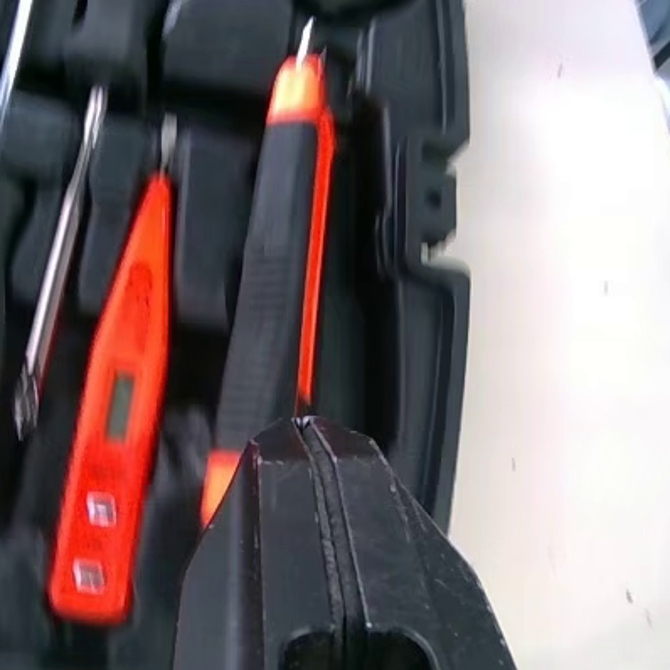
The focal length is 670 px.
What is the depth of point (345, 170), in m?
0.183
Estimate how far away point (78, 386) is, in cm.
15.2
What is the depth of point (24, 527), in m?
0.141
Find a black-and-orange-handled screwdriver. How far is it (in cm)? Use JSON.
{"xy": [270, 374], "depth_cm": 14.8}
